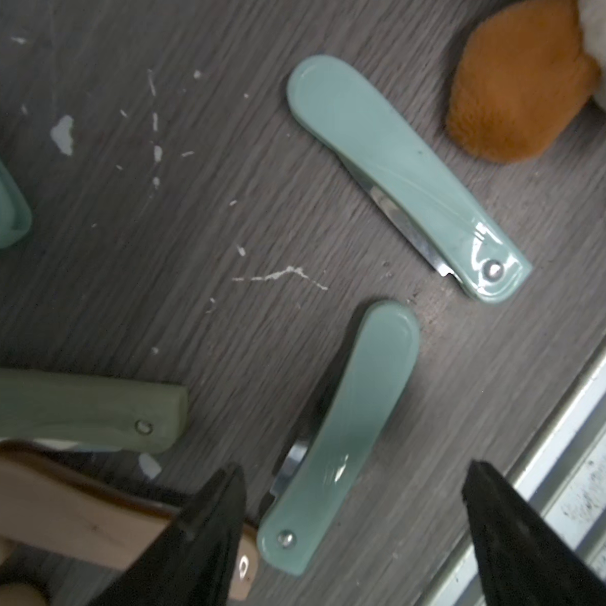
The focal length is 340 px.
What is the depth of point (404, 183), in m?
0.110
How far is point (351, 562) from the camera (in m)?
0.130
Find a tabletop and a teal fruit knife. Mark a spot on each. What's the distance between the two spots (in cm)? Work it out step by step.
Tabletop: pixel (106, 294), depth ≈ 11.1 cm
Teal fruit knife: pixel (343, 415), depth ≈ 12.0 cm
Offset across the image ≈ 8.8 cm
Depth offset = 12.0 - 11.1 = 0.9 cm
Straight-line distance = √(offset across the image² + depth offset²) = √(8.8² + 0.9²) = 8.8 cm
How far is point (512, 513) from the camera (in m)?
0.072
